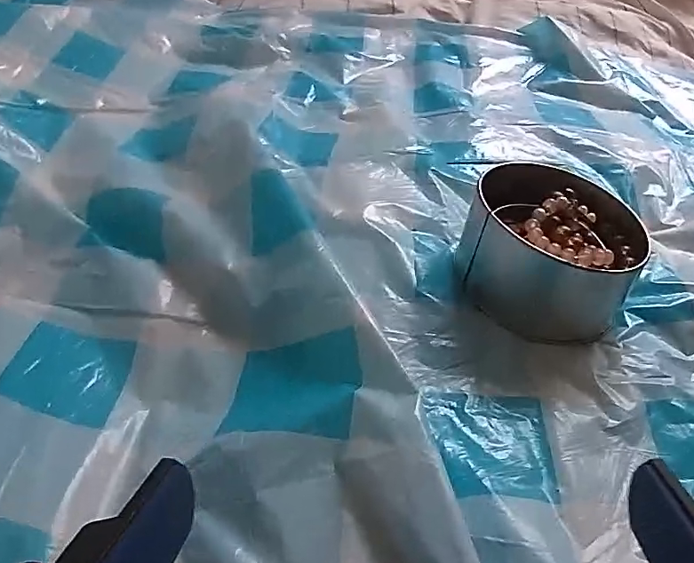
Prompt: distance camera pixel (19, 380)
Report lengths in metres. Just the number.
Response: 0.212

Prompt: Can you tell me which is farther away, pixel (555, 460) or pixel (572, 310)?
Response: pixel (572, 310)

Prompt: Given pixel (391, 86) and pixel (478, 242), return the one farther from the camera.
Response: pixel (391, 86)

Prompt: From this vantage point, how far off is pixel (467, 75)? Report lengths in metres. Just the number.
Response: 0.492

